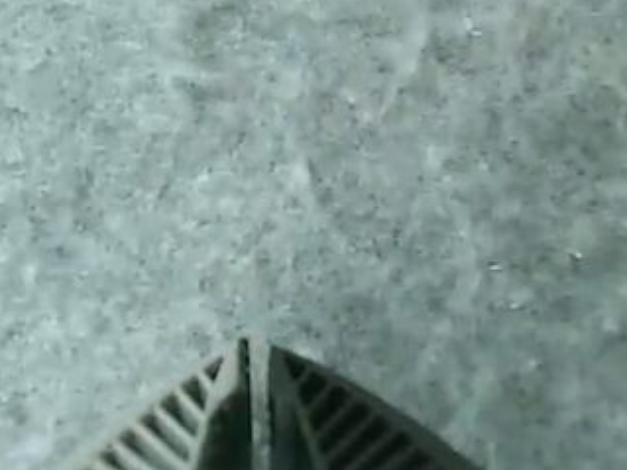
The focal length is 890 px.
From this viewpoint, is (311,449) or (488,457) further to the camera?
(488,457)

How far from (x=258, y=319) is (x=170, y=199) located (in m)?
0.027

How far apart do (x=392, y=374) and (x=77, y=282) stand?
0.187 ft

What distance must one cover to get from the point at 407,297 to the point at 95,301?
0.178 feet

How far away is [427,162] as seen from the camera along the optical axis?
158 mm

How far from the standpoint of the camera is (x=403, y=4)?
16.6cm

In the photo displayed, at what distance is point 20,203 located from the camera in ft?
0.527

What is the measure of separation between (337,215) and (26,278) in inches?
2.20

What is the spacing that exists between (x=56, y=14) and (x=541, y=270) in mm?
102

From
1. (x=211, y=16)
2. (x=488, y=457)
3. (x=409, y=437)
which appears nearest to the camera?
(x=409, y=437)

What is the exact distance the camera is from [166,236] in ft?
0.515

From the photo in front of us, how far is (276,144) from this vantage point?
0.160 metres

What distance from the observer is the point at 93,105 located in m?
0.165

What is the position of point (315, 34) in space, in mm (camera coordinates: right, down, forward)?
(0, -38, 166)

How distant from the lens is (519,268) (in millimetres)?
152

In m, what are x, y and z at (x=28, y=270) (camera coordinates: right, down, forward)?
(-0.050, 0.006, 0.157)

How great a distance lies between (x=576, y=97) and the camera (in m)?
0.159

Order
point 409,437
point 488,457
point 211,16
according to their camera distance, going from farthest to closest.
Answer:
point 211,16 → point 488,457 → point 409,437

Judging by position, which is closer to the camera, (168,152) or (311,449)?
(311,449)

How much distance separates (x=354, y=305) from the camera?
152 millimetres

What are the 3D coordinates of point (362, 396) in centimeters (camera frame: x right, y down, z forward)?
(0.7, 2.1, 11.8)

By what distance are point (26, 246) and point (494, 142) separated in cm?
8.5
